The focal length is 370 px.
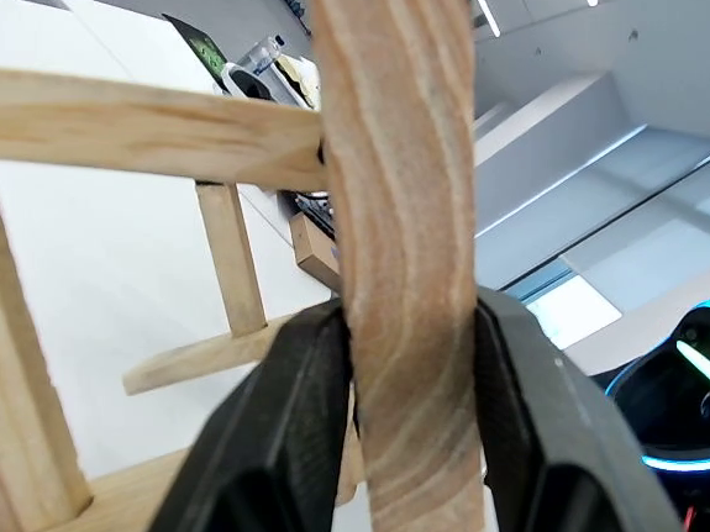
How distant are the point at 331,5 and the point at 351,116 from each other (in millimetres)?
20

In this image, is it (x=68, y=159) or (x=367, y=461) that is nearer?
(x=367, y=461)

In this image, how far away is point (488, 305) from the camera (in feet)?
0.242

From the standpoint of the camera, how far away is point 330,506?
69mm

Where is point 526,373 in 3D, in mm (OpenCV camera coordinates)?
(28, 17, 57)

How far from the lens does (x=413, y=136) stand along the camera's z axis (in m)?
0.074

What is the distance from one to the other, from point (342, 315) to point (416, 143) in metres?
0.038

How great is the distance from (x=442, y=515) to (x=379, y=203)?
0.073 metres

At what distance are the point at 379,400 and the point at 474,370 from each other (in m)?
0.021

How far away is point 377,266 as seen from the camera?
0.247ft

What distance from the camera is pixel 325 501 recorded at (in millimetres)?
65

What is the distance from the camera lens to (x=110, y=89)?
110 millimetres

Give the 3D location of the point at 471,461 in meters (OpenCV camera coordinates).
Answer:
(0.026, 0.044, 0.081)

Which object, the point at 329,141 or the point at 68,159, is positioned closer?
the point at 329,141

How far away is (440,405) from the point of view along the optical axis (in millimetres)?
79

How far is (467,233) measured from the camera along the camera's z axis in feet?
0.245

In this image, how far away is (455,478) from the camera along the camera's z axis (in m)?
0.082

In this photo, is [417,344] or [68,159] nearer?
[417,344]

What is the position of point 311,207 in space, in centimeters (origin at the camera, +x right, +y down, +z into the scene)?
(-9.0, -12.3, 81.2)

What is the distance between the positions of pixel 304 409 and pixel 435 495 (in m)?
0.046
